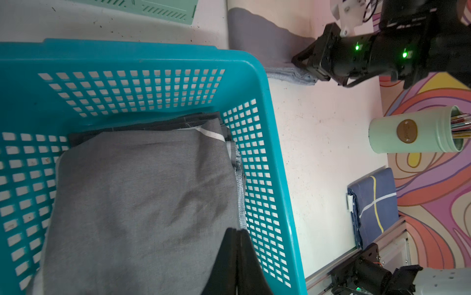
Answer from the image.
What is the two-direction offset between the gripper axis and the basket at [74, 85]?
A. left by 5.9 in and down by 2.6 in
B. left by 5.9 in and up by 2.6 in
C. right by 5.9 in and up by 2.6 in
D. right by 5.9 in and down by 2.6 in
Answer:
B
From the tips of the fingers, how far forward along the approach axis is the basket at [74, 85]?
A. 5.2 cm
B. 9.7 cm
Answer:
B
